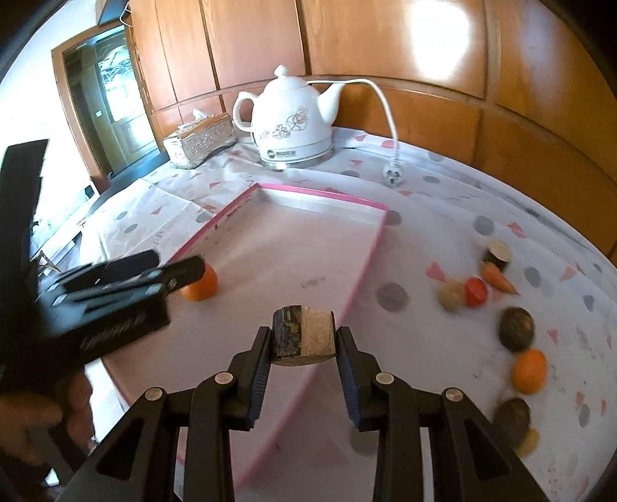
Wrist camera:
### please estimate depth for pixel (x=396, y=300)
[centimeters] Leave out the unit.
20.4

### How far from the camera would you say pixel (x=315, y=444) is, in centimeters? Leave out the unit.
13.3

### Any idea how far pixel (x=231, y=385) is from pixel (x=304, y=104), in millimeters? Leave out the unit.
412

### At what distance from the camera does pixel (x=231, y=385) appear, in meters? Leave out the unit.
0.073

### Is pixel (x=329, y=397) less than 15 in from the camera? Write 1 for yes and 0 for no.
1

